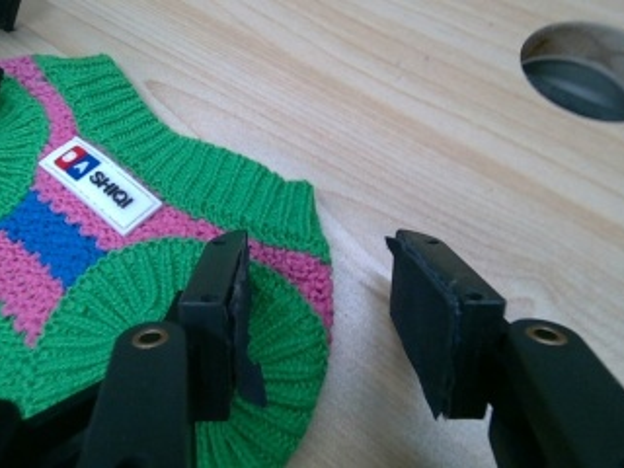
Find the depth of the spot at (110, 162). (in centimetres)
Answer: Close to 10.8 centimetres.
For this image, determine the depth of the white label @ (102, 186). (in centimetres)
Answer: Its depth is about 10.2 centimetres.
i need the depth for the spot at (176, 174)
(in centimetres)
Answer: 10.9 centimetres.
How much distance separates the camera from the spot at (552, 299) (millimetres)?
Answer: It's roughly 116 millimetres from the lens.
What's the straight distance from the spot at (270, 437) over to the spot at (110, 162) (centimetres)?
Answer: I'd say 7.8 centimetres.
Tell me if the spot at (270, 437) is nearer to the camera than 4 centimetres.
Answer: no
